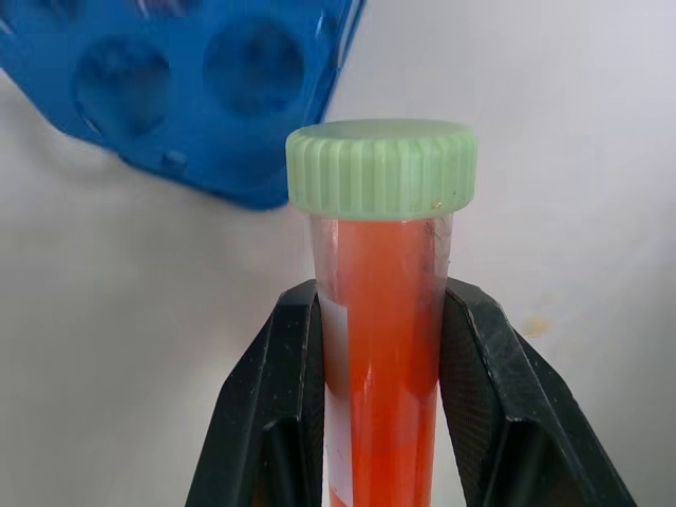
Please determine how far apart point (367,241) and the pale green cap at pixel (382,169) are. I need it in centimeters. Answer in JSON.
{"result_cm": 1.3}
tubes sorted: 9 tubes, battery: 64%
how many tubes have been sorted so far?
9 tubes have been sorted so far.
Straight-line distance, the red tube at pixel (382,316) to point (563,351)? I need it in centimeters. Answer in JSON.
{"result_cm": 11.8}
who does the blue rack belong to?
i can't tell who owns it from the photo.
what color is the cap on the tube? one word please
green
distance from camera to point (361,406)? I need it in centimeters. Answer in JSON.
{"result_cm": 8.1}
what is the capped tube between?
the two black gripper fingers
